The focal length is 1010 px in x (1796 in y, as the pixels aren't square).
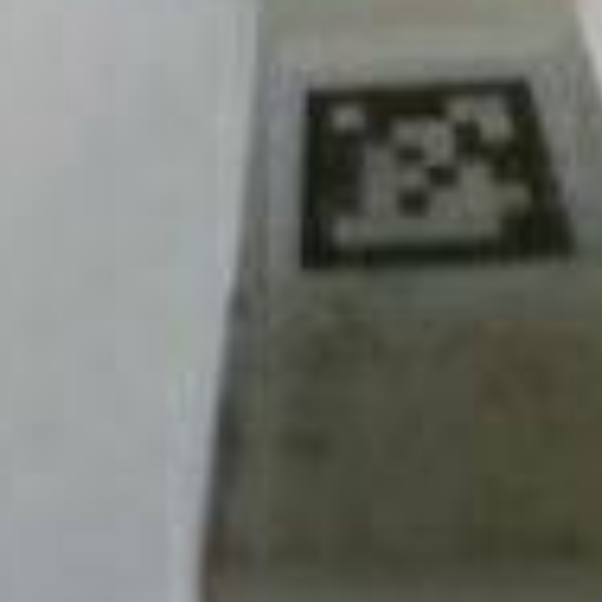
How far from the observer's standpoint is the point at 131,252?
15.2 cm

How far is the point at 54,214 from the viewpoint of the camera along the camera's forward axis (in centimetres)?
15.0

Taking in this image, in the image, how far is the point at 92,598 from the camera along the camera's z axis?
0.165 metres

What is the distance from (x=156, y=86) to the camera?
0.477 feet

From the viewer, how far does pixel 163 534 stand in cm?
16.2

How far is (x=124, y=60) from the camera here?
145mm

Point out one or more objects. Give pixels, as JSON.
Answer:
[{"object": "held leg", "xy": [457, 272]}]

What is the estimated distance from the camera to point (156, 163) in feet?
0.486

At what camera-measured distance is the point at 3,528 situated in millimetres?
162
